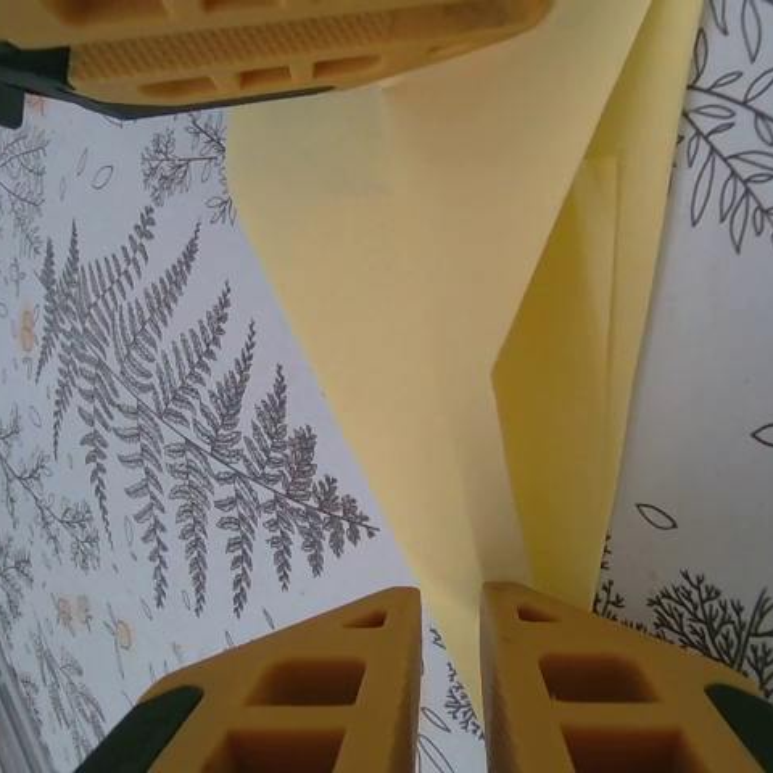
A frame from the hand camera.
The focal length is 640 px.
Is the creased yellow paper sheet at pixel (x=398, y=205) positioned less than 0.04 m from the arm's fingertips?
no
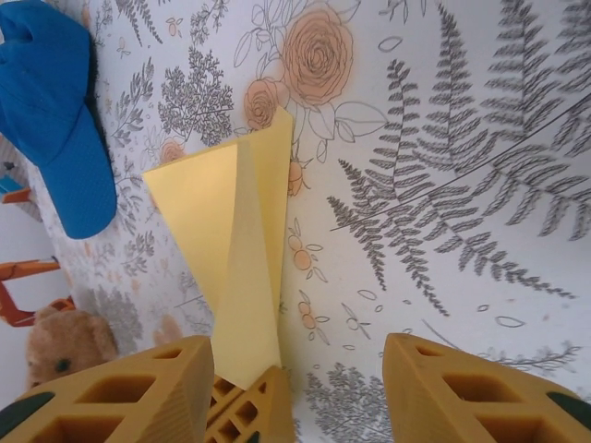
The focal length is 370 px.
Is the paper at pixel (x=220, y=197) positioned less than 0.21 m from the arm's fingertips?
yes
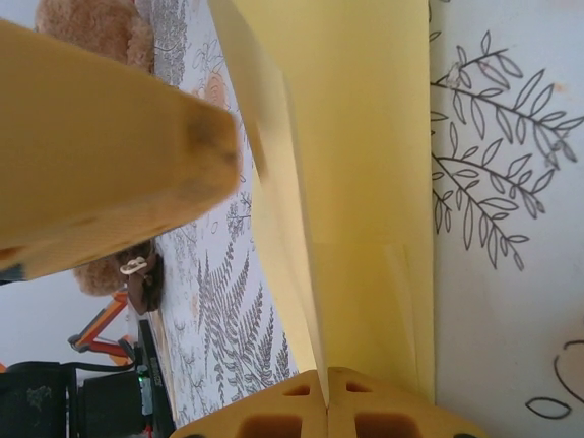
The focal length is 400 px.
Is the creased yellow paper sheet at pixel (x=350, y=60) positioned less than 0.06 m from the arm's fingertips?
no
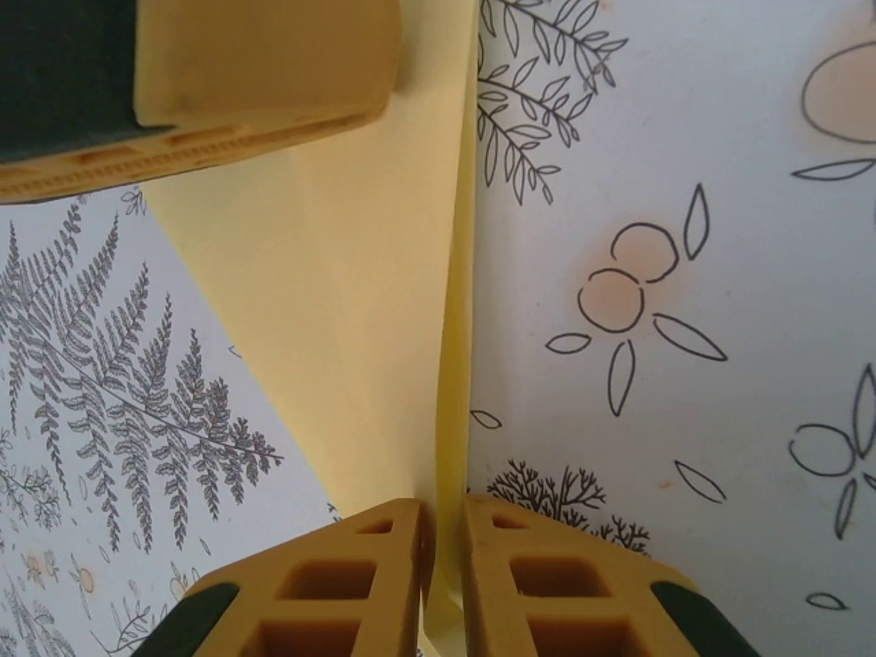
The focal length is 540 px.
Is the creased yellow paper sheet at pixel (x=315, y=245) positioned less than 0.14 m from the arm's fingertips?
yes
